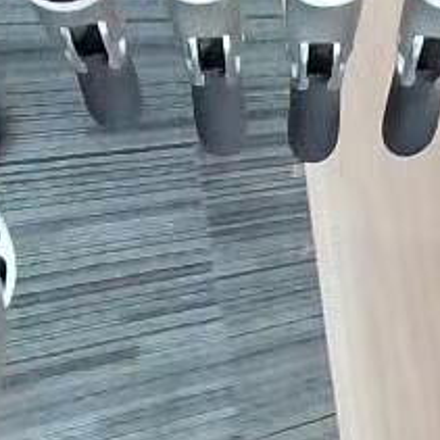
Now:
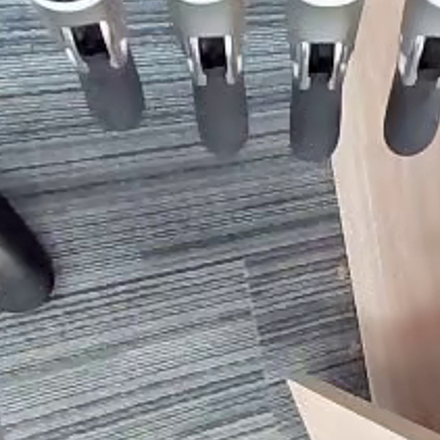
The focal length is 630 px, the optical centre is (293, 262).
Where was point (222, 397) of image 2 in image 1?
[167, 285]
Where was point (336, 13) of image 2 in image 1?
on the gripper
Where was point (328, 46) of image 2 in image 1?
on the gripper
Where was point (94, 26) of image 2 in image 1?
on the gripper
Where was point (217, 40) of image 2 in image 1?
on the gripper
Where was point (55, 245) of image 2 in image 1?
out of view
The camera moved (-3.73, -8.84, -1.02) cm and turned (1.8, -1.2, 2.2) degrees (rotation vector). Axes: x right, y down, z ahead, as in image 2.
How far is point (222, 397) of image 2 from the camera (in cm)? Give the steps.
In image 1: (167, 285)
Lens distortion: small
With the camera's turn undone = (167, 285) rotated by (-1.8, 1.2, -2.2) degrees = (182, 309)
Shift in y = 309 - 397 = -88 px
Pixels from centre = 309 - 262 = 47 px
Depth = (focal length * move down - pixels from centre * move ahead) / shift = (630 * (-8.84) - 47 * (-1.02)) / (-88) = (-5569.2 - (-47.94)) / (-88) = -5521.26 / (-88) = 62.7 cm
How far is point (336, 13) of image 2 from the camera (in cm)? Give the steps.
In image 1: it moves with the camera, so can't triangulate
Depth ≈ 13.7 cm
